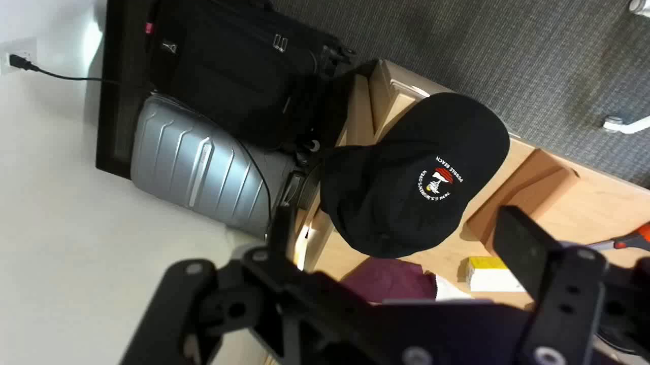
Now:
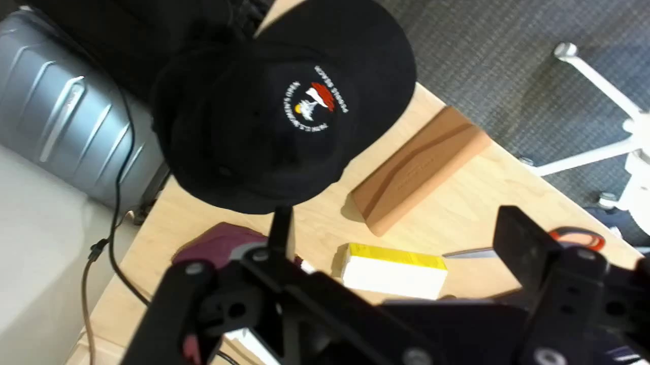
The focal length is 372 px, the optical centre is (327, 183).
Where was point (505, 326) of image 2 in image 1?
on the gripper
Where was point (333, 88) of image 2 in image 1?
[450, 168]
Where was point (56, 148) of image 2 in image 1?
[199, 195]
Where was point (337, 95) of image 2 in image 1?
[454, 172]
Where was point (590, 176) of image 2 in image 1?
out of view
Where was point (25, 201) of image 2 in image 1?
[187, 239]
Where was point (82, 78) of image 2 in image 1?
[209, 138]
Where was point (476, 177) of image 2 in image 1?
[569, 194]
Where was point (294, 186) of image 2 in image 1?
[432, 238]
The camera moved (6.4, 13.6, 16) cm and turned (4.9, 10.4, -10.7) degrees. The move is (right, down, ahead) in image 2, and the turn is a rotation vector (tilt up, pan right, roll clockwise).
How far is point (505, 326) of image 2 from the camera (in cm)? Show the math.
Match in image 1: it moves with the camera, so can't triangulate
Depth ≈ 8.8 cm
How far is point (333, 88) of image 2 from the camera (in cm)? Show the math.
Match in image 1: (450, 168)
Lens distortion: small
Corrected for the turn = (450, 168) rotated by (-4.9, -10.4, 10.7) degrees = (377, 216)
Parallax in y = 216 − 88 = 128 px
Pixels from centre = 216 − 183 = 33 px
Depth = (focal length × move down − pixels from centre × move ahead) ÷ parallax = (372 × 13.6 − 33 × 16) ÷ 128 = (5059.2 − 528) ÷ 128 = 4531.2 ÷ 128 = 35.4 cm
